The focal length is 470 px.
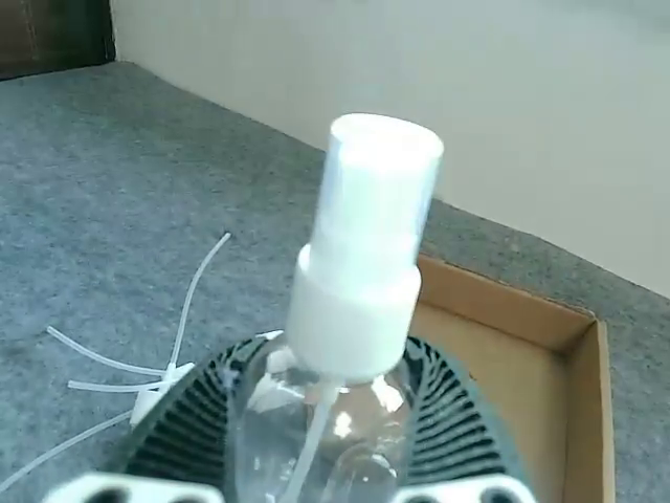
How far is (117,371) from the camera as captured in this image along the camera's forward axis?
28.1cm

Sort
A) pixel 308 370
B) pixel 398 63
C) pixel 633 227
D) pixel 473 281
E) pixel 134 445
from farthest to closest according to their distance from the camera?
pixel 398 63 → pixel 633 227 → pixel 473 281 → pixel 308 370 → pixel 134 445

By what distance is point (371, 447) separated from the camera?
0.096 metres

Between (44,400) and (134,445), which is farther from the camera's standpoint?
(44,400)

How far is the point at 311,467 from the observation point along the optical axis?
95 millimetres

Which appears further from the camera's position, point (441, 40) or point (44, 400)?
point (441, 40)

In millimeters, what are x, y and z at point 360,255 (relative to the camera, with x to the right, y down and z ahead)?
(3, 1, 85)

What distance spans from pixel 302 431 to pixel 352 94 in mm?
460

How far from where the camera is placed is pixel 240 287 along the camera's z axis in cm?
35.3

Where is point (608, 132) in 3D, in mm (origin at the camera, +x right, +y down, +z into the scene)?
(217, -99, 392)

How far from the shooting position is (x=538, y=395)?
0.312m

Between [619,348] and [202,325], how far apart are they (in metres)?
0.309

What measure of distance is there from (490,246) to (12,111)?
53.5 centimetres

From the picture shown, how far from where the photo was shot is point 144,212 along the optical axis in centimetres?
41.1

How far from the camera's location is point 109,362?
0.937 ft

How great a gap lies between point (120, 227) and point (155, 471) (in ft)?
1.151

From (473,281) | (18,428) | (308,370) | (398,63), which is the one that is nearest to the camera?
(308,370)

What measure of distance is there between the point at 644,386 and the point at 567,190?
179mm

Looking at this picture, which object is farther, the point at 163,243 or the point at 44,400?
the point at 163,243

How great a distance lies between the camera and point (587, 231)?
436mm

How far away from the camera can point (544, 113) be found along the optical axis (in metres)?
0.413

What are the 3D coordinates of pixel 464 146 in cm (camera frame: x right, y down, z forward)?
(11.6, -10.4, 46.5)

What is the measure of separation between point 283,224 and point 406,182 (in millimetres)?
354
